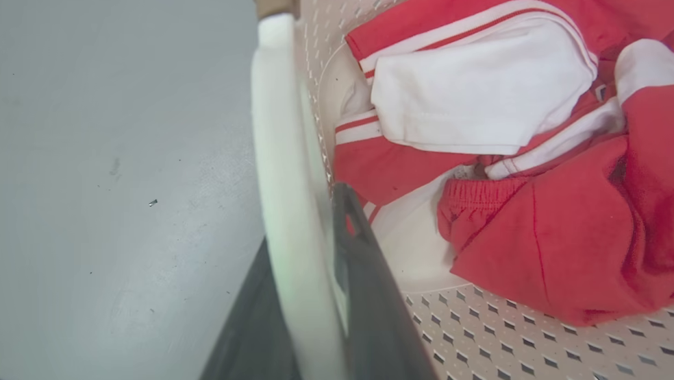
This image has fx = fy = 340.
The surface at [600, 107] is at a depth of 0.219 m.
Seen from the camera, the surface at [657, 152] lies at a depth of 0.195 m.
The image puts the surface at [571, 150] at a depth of 0.233 m.
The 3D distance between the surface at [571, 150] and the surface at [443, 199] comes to 0.093 m.
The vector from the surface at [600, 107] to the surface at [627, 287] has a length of 0.115 m.
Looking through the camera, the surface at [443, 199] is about 0.262 m away.
